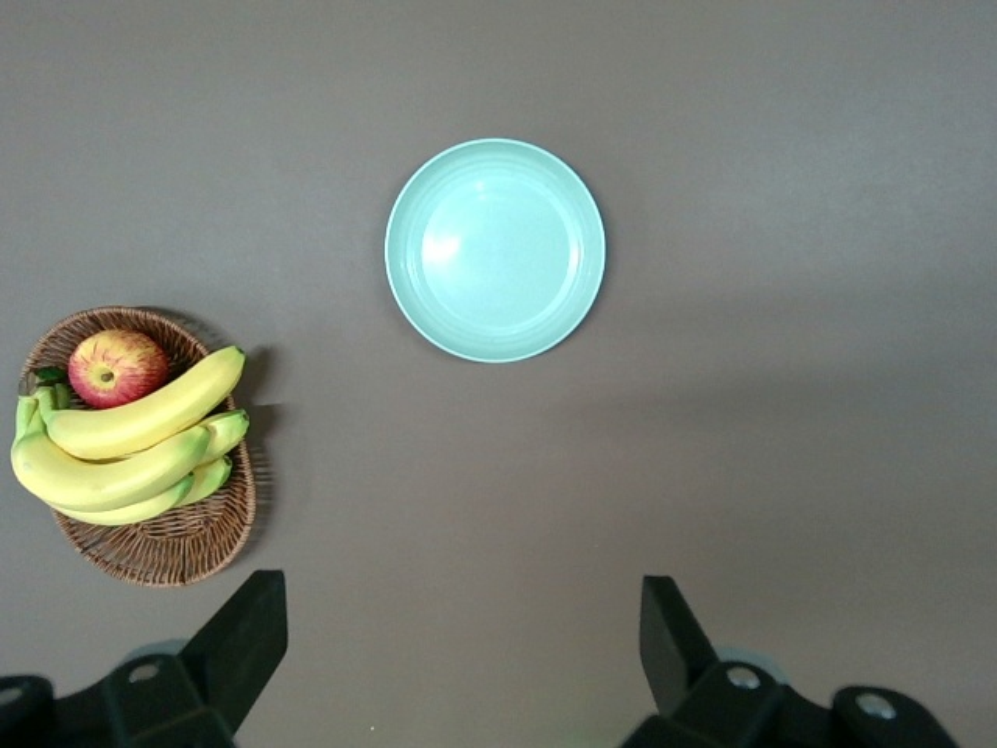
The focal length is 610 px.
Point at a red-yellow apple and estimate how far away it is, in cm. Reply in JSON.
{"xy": [119, 365], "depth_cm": 52.0}
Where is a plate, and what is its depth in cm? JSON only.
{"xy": [496, 237], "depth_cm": 56.0}
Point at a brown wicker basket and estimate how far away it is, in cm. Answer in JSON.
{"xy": [175, 549], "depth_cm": 60.8}
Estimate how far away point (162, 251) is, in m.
0.570
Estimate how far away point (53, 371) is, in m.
0.544
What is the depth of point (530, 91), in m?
0.543
